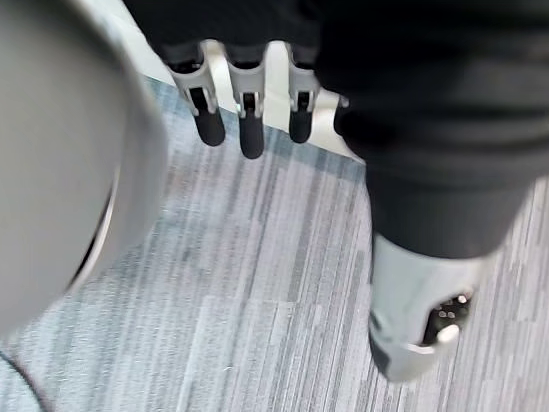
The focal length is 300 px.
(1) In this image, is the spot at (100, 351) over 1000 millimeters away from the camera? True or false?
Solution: False
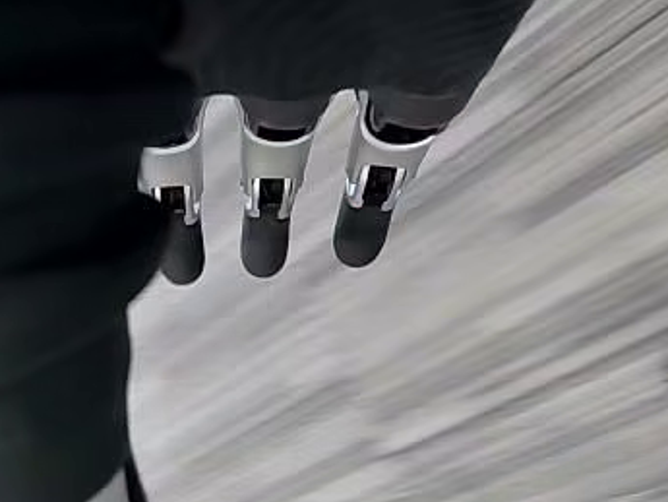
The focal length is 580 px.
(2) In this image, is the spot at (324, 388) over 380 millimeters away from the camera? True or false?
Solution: True
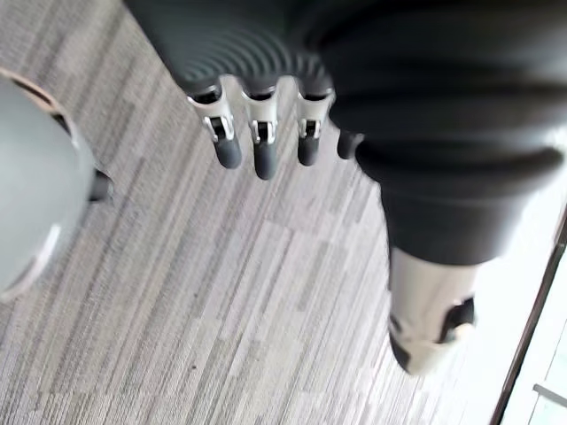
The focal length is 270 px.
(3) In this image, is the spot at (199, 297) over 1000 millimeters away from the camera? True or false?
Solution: False
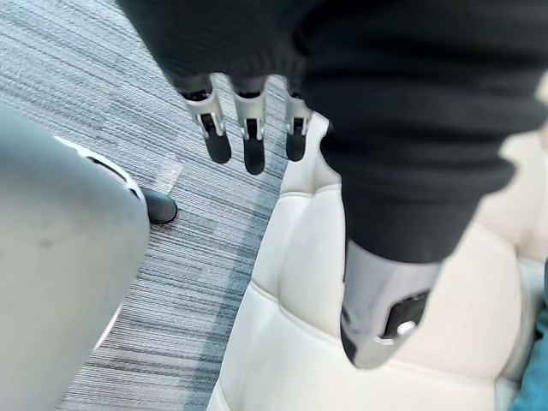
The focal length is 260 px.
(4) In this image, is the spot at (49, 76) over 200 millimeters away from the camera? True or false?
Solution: True
